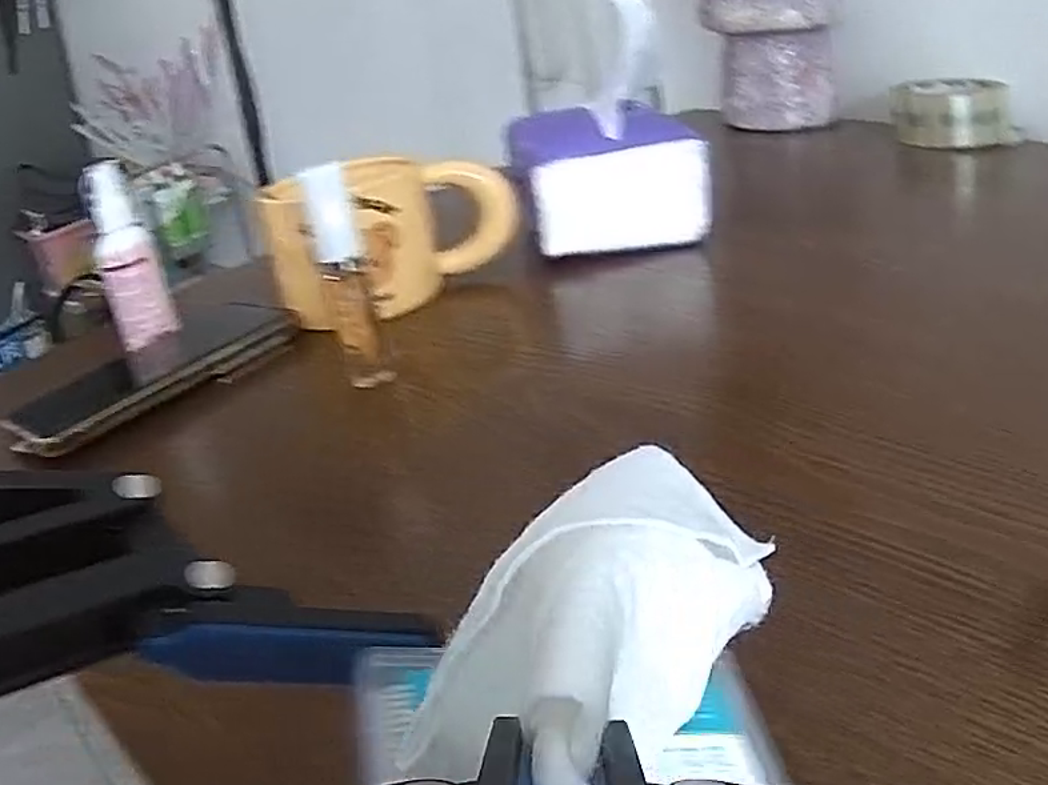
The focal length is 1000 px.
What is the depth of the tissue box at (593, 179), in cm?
55.4
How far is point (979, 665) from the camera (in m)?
0.23
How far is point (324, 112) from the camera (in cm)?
144.4
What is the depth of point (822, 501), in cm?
31.1
